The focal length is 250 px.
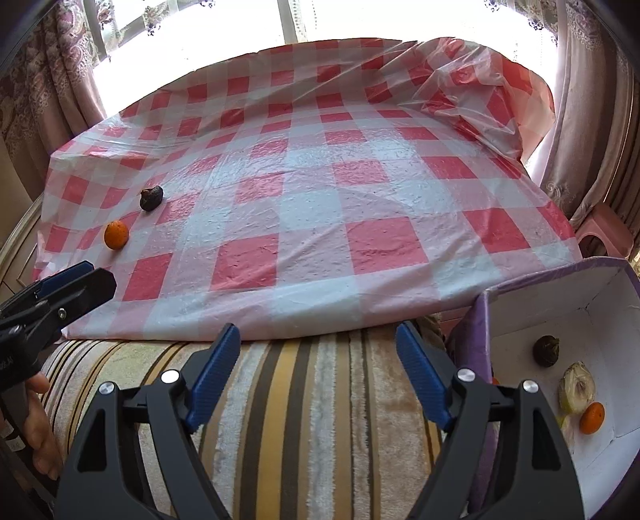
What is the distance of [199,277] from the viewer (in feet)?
0.631

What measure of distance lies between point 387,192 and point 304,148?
0.154m

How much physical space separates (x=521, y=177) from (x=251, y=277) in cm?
33.8

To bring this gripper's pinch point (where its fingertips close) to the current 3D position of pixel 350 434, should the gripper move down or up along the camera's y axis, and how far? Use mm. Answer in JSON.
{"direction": "down", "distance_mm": 48}

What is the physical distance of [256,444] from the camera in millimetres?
94

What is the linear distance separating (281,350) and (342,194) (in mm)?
157

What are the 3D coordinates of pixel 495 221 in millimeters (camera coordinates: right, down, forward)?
(166, -40, 186)

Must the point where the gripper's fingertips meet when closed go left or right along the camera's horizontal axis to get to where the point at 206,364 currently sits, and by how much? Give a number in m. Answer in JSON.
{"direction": "left", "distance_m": 0.043}

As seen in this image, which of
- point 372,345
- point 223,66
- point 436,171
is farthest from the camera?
point 223,66

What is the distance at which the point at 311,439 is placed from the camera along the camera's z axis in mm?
98

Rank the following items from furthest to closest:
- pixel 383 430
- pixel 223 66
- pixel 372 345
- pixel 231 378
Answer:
1. pixel 223 66
2. pixel 372 345
3. pixel 231 378
4. pixel 383 430

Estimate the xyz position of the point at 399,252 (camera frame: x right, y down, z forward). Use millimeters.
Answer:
(61, -9, 180)

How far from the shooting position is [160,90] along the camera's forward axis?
441mm

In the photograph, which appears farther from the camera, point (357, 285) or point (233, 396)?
point (357, 285)

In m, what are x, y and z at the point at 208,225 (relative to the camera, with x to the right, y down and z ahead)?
(-0.115, -0.040, 0.236)

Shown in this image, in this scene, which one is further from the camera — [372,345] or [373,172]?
[373,172]

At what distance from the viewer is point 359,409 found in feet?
0.365

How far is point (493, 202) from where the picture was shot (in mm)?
203

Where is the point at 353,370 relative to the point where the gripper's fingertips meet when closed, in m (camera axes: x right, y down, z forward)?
(0.018, 0.025, 0.003)

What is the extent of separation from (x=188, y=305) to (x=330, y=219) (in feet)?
0.457

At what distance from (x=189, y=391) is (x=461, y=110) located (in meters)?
0.474

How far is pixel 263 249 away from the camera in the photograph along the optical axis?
0.200 m

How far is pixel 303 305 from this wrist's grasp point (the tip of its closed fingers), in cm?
3.2

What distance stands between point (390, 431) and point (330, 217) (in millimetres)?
173

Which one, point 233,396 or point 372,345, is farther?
point 372,345

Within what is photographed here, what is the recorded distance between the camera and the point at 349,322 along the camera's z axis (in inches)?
6.00

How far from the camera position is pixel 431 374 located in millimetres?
74
